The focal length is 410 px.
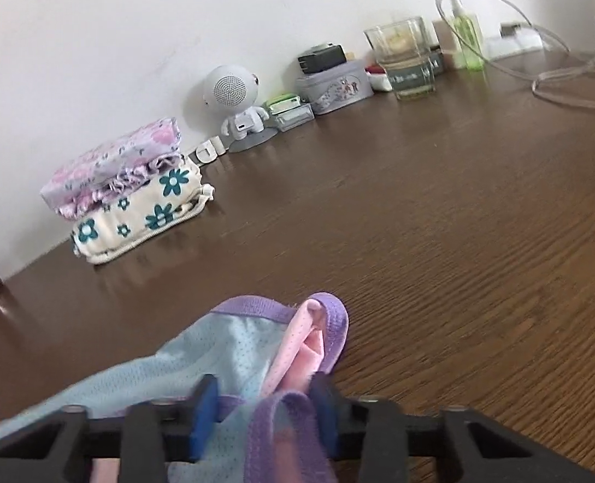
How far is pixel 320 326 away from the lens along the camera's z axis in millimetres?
169

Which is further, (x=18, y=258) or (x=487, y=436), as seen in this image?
(x=18, y=258)

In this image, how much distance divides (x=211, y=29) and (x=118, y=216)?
369mm

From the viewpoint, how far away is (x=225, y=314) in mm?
207

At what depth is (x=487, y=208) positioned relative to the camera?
243 millimetres

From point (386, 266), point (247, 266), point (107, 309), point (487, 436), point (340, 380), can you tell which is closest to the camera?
point (487, 436)

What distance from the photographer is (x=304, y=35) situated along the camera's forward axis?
63.8 cm

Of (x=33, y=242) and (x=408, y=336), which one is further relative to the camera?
(x=33, y=242)

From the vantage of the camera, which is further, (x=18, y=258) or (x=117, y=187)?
(x=18, y=258)

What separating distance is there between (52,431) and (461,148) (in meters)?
0.351

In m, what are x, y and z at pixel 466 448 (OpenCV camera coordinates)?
(0.034, 0.039, 0.067)

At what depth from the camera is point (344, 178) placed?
0.364m

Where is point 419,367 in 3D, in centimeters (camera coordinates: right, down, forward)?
(5.3, 5.2, 16.2)

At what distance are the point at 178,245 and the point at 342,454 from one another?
323 millimetres

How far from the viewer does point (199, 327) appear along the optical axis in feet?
0.696

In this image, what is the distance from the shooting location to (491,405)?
0.435 feet

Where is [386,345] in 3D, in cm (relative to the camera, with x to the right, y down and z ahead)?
(4.1, 4.7, 18.0)

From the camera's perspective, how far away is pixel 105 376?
8.15 inches

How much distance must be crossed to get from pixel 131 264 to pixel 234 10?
460 millimetres

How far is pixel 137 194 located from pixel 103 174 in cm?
4.5

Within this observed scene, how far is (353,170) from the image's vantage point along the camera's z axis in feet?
1.231

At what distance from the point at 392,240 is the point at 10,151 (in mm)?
631

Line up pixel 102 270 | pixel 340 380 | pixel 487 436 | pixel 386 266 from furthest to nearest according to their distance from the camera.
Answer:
pixel 102 270
pixel 386 266
pixel 340 380
pixel 487 436
